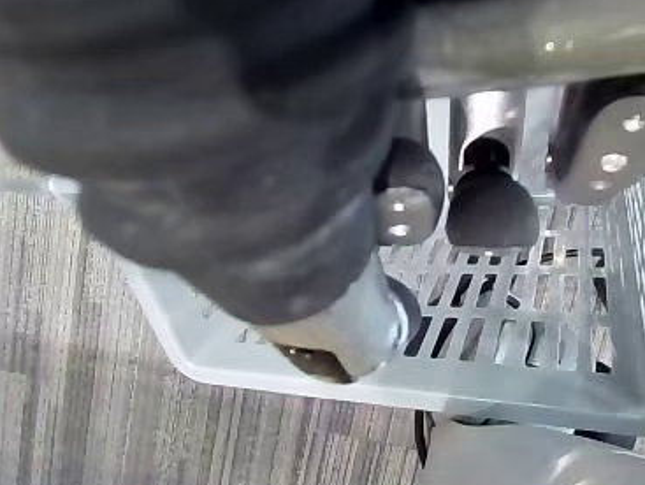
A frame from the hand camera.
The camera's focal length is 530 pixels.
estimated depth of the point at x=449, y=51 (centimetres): 6.6
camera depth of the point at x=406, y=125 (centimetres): 9.6
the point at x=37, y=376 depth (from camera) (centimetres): 76.3
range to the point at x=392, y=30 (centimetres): 6.1
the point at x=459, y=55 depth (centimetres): 6.6
